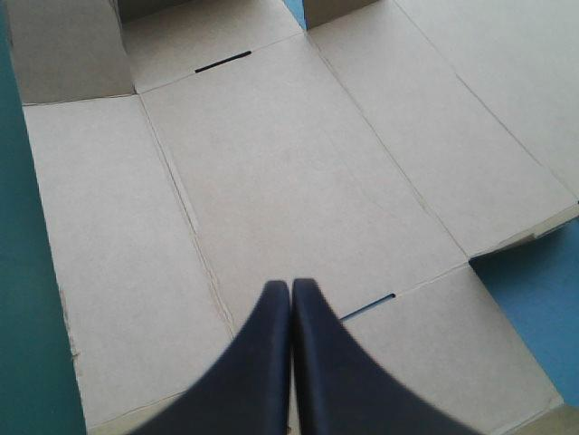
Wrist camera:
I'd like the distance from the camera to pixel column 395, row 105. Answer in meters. 0.415 meters
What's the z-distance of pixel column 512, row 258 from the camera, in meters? 0.336 meters
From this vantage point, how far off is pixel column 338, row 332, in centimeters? 8.8 centimeters
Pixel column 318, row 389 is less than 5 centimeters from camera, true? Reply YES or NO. NO
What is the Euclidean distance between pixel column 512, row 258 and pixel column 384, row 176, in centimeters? 11.4 centimeters
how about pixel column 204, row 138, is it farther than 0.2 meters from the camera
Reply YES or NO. YES
